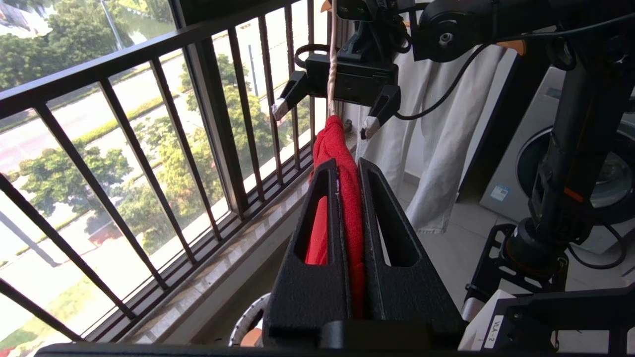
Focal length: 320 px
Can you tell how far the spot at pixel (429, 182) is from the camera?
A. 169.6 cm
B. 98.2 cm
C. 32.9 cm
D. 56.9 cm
B

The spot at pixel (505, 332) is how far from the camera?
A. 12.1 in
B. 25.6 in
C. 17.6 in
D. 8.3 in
A

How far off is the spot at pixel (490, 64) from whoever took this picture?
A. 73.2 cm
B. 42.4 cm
A

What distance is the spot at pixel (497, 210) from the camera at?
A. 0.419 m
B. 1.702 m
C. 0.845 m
B

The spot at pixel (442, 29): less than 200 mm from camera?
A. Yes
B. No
B

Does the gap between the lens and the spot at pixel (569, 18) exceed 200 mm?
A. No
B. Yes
B

